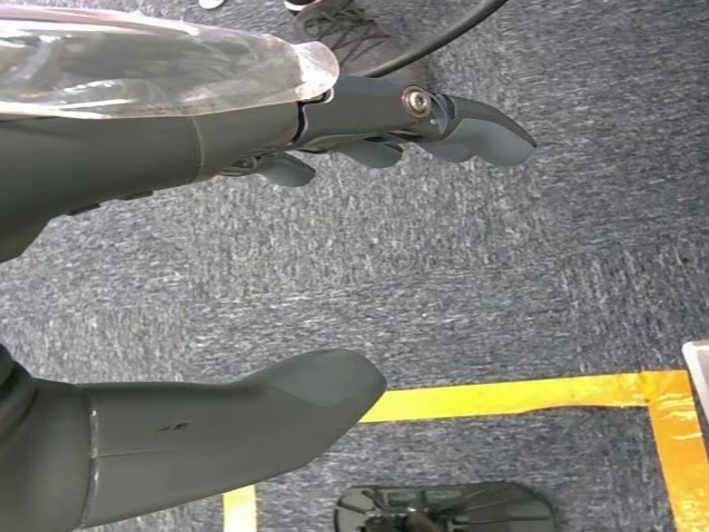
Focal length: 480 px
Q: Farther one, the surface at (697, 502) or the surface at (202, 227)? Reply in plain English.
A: Given the surface at (697, 502) and the surface at (202, 227), the farther one from the lens is the surface at (202, 227).
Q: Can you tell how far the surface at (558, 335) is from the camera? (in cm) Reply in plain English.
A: The surface at (558, 335) has a depth from the camera of 48.1 centimetres.
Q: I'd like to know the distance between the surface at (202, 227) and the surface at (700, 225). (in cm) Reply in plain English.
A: From the surface at (202, 227) to the surface at (700, 225) it is 58.2 centimetres.
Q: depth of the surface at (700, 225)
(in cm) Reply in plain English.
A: The surface at (700, 225) is at a depth of 46.2 centimetres.
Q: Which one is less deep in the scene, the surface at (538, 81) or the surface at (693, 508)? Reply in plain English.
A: Of the surface at (538, 81) and the surface at (693, 508), the one in front from the camera's view is the surface at (693, 508).
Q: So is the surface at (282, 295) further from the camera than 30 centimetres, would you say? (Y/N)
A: Y
